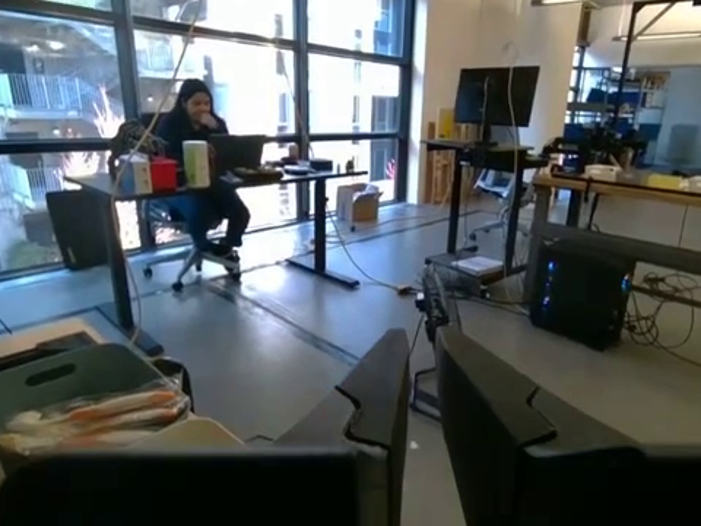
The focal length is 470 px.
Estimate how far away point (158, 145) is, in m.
2.281
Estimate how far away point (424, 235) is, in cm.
453.5
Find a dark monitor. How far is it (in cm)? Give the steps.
Pixel: (482, 101)
Endpoints: (456, 96), (533, 96)
Span in pixels = 533 − 456 = 77 px
True span ≈ 50.1 cm
Distance = focal length × true span / span in pixels = 470 × 50.1 / 77 = 305.8 cm
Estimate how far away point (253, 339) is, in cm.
249.3
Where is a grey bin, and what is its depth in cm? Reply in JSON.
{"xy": [97, 370], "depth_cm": 53.3}
